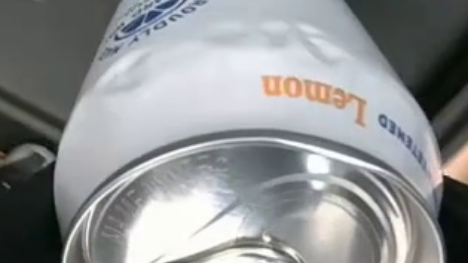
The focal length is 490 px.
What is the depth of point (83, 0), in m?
0.20
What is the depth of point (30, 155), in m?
0.25
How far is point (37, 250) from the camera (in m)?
0.07
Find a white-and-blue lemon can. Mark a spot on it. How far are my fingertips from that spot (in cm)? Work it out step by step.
Where the fingertips would meet: pixel (236, 164), depth ≈ 10.9 cm
White-and-blue lemon can: pixel (248, 170), depth ≈ 6.9 cm
Forward = object depth − fingertip depth = 6.9 − 10.9 = -4.0 cm
Right of the fingertips ≈ -0.2 cm
Down from the fingertips ≈ -0.6 cm
Straight-line distance = √(forward² + right² + down²) = √((-4.0)² + (-0.2)² + (-0.6)²) = 4.0 cm
